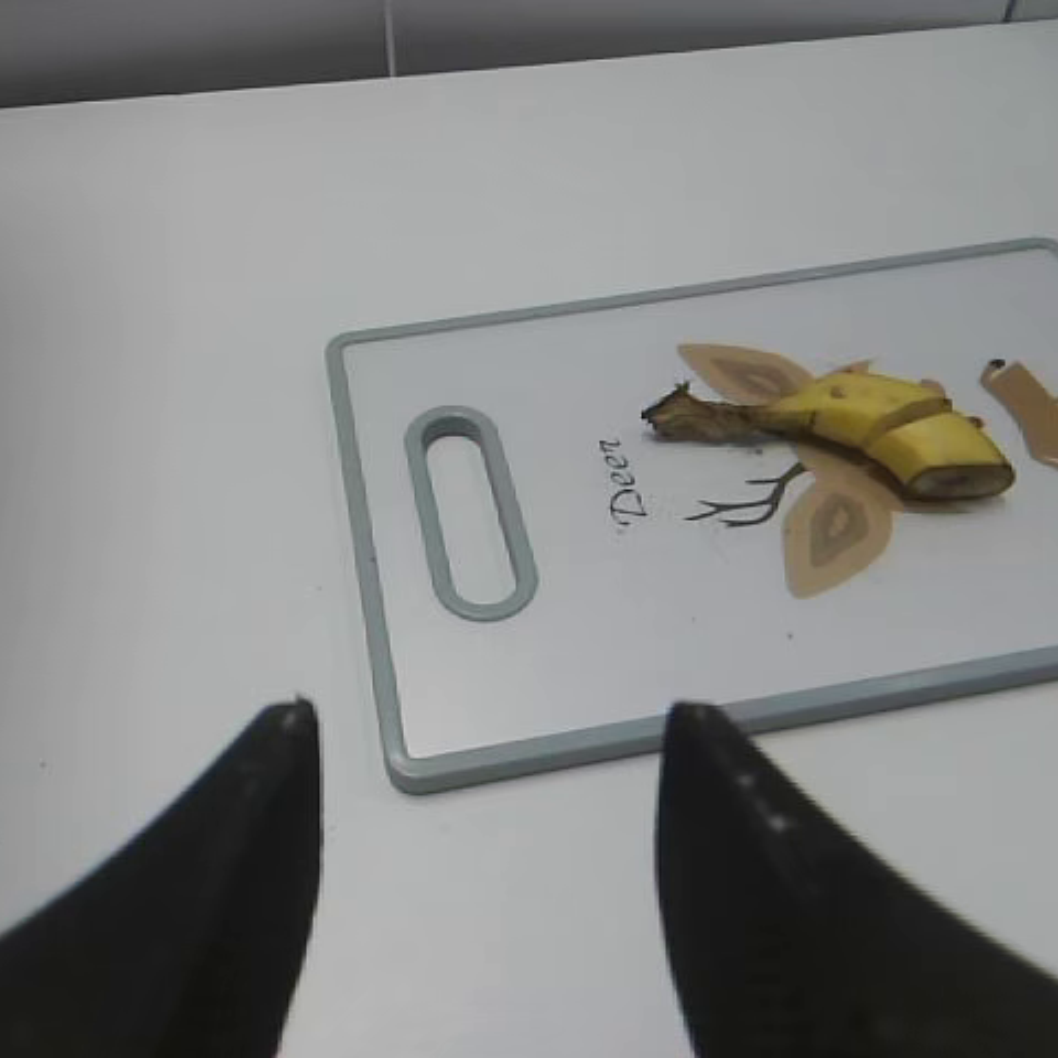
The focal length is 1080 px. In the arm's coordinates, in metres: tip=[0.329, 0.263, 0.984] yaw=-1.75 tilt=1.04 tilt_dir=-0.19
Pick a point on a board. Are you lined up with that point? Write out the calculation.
Board: pixel (422, 761)
Spot straight below the gripper: below the picture
Gap right in the picture: about -0.014 m
Gap up in the picture: about 0.108 m
Picture right, in the arm's axes = (cos(yaw), sin(yaw)) = (cos(-1.75), sin(-1.75)) = (-0.178, -0.984)
Picture up, in the arm's axes = (-sin(yaw), cos(yaw)) = (0.984, -0.178)
Move = gap right * picture right + gap up * picture up = -0.014 * (-0.178, -0.984) + 0.108 * (0.984, -0.178) = (0.109, -0.005) m
Goal = tip + move = (0.329, 0.263) + (0.109, -0.005) = (0.438, 0.258) m
Length of the move = sqrt(0.109^2 + (-0.005)^2) = 0.109 m
Lined up (within 0.02 m)? 0.109 >= 0.02, so no
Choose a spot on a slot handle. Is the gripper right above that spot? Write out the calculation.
Slot handle: pixel (468, 508)
Spot straight below the gripper: below the picture
Gap right in the picture: about 0.001 m
Gap up in the picture: about 0.221 m
Picture right, in the arm's axes = (cos(yaw), sin(yaw)) = (cos(-1.75), sin(-1.75)) = (-0.178, -0.984)
Picture up, in the arm's axes = (-sin(yaw), cos(yaw)) = (0.984, -0.178)
Move = gap right * picture right + gap up * picture up = 0.001 * (-0.178, -0.984) + 0.221 * (0.984, -0.178) = (0.217, -0.040) m
Goal = tip + move = (0.329, 0.263) + (0.217, -0.040) = (0.546, 0.223) m
Length of the move = sqrt(0.217^2 + (-0.040)^2) = 0.221 m
Lined up (within 0.02 m)? 0.221 >= 0.02, so no
